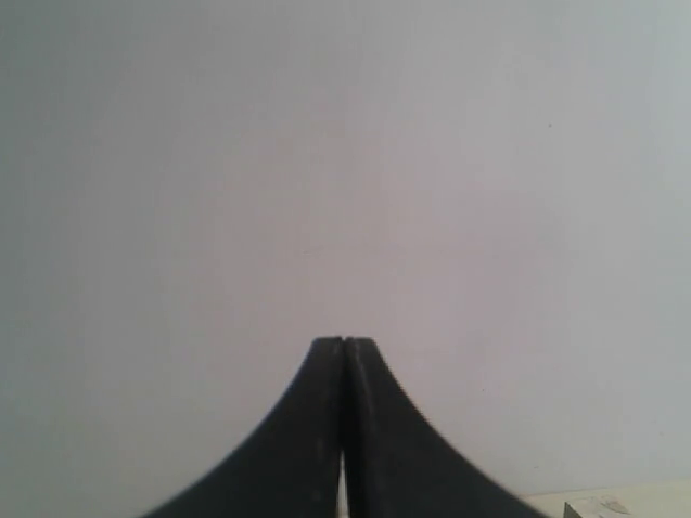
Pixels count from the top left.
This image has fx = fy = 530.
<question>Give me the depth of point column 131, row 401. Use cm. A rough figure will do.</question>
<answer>64 cm</answer>
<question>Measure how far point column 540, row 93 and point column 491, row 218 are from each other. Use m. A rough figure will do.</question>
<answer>0.17 m</answer>
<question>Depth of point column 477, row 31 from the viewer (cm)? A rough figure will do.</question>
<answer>64 cm</answer>
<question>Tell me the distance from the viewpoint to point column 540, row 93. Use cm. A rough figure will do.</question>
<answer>67 cm</answer>
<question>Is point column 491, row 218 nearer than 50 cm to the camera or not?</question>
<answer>no</answer>
